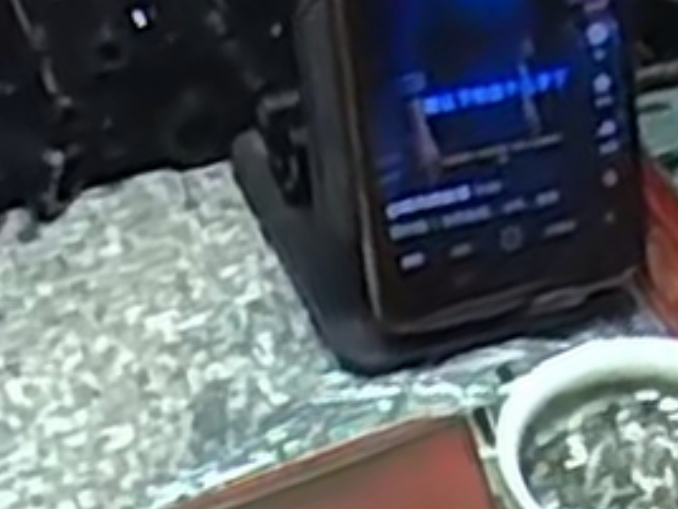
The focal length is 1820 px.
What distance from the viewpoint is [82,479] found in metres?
0.475

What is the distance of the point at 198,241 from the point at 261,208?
0.023m

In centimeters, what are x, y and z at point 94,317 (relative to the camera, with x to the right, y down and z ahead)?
(-7.1, 1.8, 52.1)

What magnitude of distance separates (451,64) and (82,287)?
134mm

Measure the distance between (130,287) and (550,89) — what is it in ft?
0.451

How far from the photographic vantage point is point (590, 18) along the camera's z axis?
0.480m

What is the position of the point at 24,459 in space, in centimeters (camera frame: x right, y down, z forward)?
(-8.4, 5.5, 48.1)

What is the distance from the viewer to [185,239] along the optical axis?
54.8 cm

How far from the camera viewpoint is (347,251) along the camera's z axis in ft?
1.586

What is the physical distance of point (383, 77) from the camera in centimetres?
46.7

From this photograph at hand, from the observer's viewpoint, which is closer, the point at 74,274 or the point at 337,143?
the point at 337,143

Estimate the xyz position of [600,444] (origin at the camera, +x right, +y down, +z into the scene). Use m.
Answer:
(0.067, 0.049, 0.470)

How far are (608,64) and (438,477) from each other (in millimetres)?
119

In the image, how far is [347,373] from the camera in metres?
0.502

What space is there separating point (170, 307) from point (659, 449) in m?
0.146

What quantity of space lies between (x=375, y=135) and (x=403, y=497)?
0.093 metres

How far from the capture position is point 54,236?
1.798 feet

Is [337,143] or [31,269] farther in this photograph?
[31,269]

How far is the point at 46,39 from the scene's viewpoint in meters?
0.556

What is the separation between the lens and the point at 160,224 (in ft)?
1.815
